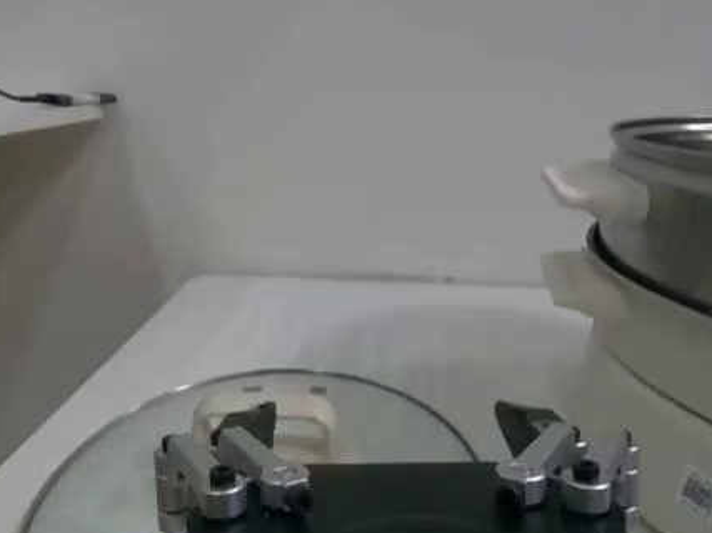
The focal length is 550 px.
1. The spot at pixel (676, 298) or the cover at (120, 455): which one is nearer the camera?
spot at pixel (676, 298)
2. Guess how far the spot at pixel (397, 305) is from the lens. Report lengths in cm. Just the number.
62.9
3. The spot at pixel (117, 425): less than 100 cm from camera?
yes
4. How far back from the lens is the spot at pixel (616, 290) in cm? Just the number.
31.0
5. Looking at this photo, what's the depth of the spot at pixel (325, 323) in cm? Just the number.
58.7
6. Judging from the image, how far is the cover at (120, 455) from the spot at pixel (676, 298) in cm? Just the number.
36.9
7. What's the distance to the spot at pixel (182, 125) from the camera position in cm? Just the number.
66.7
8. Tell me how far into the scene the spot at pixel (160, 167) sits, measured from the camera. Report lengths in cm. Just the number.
68.9
